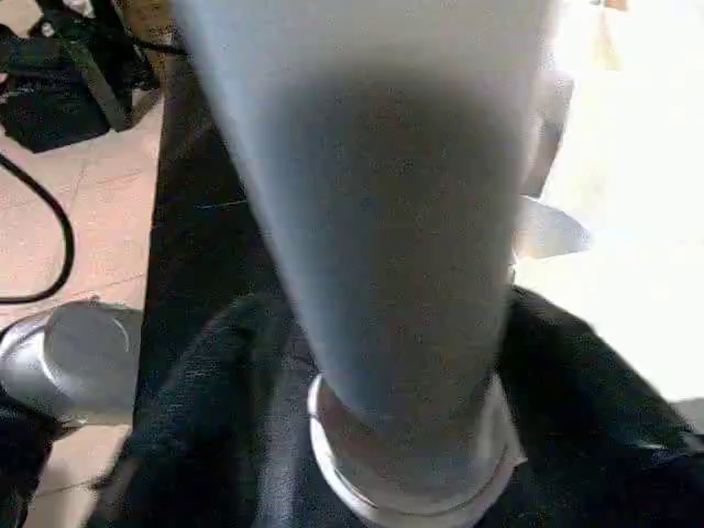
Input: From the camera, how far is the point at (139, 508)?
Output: The camera is separated from the point at (139, 508) by 5.6 cm.
